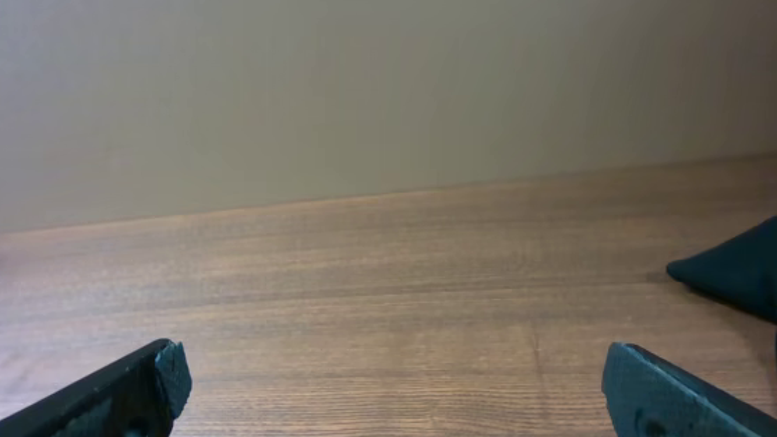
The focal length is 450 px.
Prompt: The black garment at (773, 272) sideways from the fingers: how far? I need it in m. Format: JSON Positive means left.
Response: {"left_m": -0.283}

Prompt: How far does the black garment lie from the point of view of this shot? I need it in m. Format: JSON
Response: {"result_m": 0.338}

